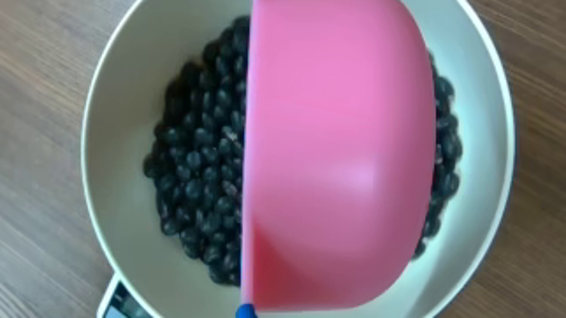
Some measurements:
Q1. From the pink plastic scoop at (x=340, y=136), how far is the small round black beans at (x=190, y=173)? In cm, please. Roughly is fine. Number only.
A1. 17

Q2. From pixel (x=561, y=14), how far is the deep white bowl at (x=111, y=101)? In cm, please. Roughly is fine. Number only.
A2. 22

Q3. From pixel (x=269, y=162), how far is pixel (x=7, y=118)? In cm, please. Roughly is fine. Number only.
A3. 33

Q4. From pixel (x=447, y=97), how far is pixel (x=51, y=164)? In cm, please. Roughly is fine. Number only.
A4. 25

